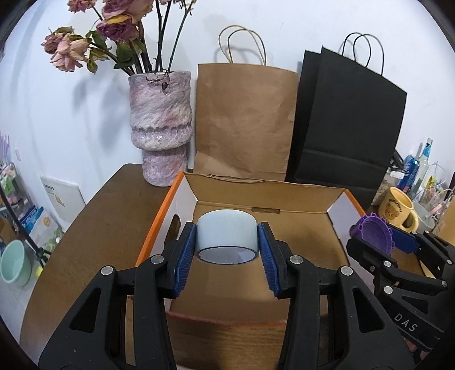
Question: Pick the nearer of the cardboard box at pixel (318, 217) and the pink vase at pixel (161, 114).
A: the pink vase
B: the cardboard box
Answer: A: the pink vase

Question: Tell me the width of the white tape roll in the real world.
A: 60 mm
B: 96 mm
C: 37 mm
Answer: C: 37 mm

Question: Tell me the distance from the camera to the purple lid.
A: 31 mm
B: 16 mm
C: 122 mm
D: 62 mm
Answer: C: 122 mm

